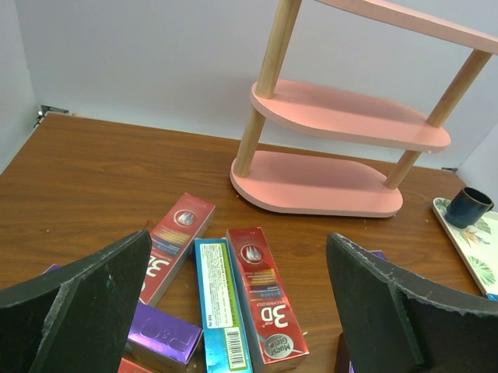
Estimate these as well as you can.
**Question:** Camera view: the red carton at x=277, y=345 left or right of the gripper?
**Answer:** Right.

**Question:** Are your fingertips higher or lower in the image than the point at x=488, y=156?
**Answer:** Lower.

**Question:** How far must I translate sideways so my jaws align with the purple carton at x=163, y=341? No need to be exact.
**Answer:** Left 8cm.

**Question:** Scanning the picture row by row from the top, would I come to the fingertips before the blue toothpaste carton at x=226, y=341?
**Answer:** Yes.

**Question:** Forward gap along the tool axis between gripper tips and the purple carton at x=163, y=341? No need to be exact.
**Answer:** 1cm.

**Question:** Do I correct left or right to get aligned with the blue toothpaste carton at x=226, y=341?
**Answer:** Left.

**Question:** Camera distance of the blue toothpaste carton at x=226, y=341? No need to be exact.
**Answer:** 33cm.

